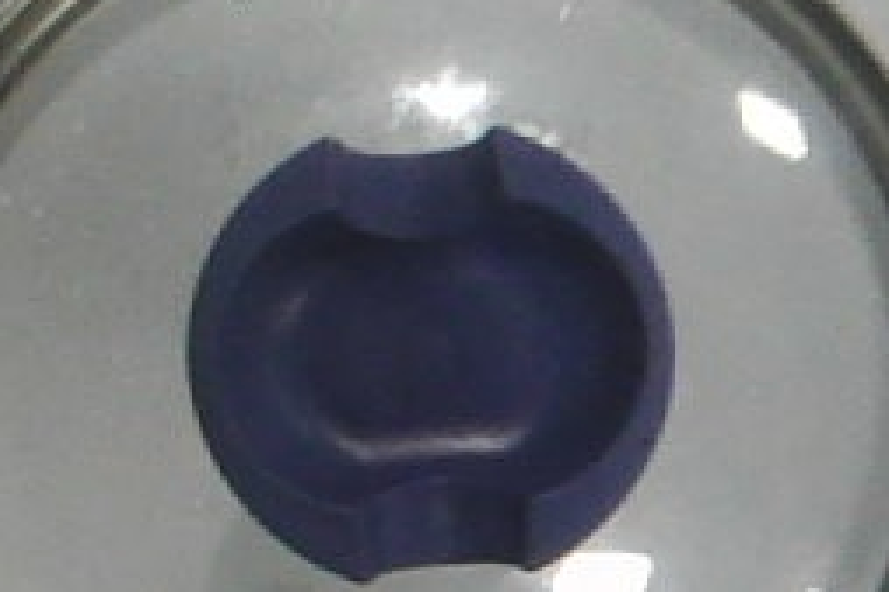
(1) How much jaw opening does the blue knob near <428, 331> require in cm?
Solution: 6.0 cm
